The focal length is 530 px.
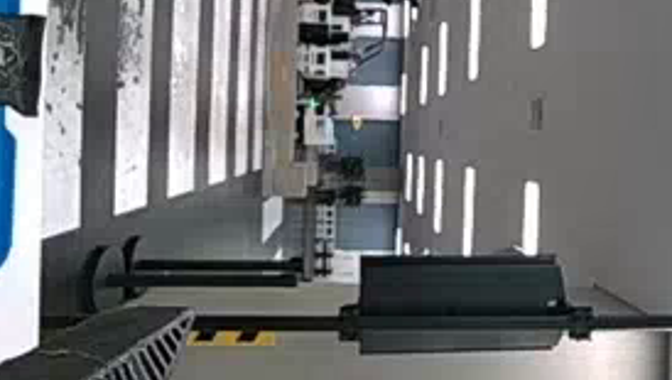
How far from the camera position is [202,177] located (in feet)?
13.320

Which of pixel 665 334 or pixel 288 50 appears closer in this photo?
pixel 665 334

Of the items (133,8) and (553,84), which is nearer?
(133,8)

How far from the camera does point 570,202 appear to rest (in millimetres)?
3543

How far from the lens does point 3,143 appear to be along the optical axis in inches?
19.53

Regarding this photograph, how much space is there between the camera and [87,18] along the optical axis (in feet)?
7.469

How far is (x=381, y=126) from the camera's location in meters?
11.731

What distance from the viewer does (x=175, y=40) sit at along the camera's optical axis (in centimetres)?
332.5

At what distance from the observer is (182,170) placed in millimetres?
3626

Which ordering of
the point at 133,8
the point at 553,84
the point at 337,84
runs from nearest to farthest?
the point at 133,8
the point at 553,84
the point at 337,84

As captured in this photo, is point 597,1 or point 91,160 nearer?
point 91,160

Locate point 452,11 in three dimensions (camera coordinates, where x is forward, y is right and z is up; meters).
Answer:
(7.550, 1.723, 2.656)

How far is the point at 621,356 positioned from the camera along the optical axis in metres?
2.427

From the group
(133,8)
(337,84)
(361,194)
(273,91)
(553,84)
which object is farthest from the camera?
(361,194)

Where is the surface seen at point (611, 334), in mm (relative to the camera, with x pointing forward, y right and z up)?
(2427, 1299, -685)

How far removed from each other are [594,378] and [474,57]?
4.573 m

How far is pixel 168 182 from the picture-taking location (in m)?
3.359

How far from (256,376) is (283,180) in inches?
181.64

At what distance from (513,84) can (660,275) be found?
266.3cm

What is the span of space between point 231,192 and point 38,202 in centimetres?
437.3

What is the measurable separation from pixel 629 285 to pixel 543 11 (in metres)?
2.316

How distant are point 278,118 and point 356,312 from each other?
17.591 ft

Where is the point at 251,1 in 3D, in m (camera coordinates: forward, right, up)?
(5.447, -0.865, 1.952)
